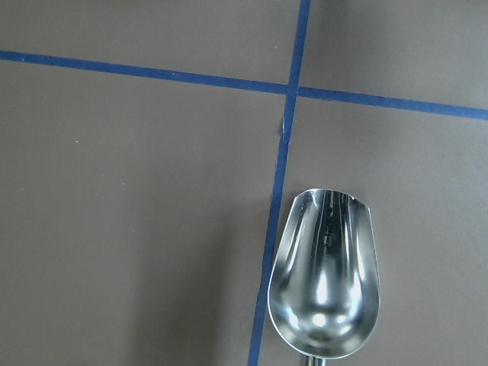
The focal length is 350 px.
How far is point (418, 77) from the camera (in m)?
0.349
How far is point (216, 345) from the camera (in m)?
0.353
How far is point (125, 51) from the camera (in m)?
0.370
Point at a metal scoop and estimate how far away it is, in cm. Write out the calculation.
Position in the image: (325, 283)
Edge pixels: (272, 268), (378, 287)
Span in pixels = √((378 - 272)² + (287 - 268)²) = 108 px
Physical span ≈ 9.8 cm
Distance from the camera = focal length × physical span / span in pixels = 350 × 9.8 / 108 = 31.8 cm
